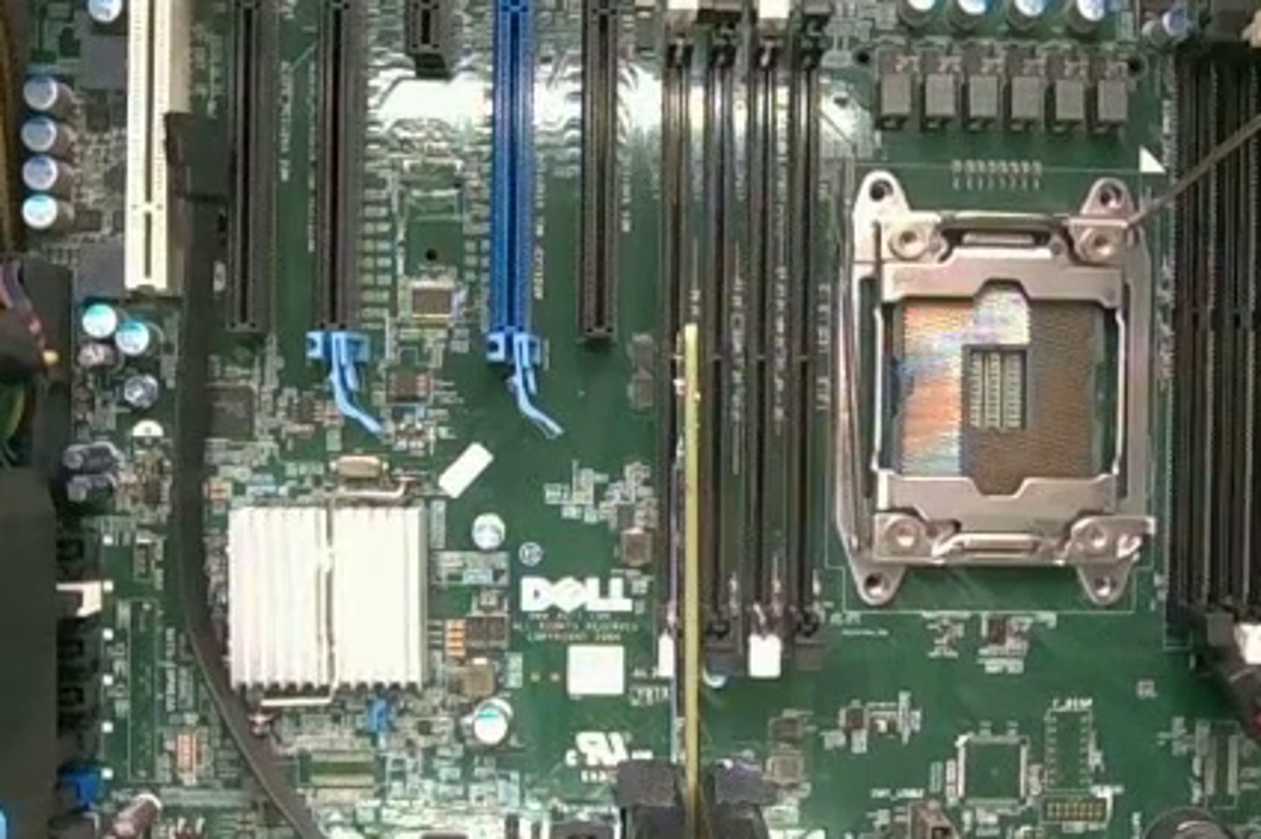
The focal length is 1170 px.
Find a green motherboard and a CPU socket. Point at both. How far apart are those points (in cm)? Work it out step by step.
Green motherboard: at (959, 721), depth ≈ 28.4 cm
CPU socket: at (992, 360), depth ≈ 28.0 cm
Offset across the image ≈ 8.8 cm
Depth offset = 28.4 − 28.0 = 0.4 cm
Straight-line distance = √(offset across the image² + depth offset²) = √(8.8² + 0.4²) = 8.8 cm
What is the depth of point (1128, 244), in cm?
28.1
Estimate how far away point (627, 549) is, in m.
0.279
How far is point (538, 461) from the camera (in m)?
0.279
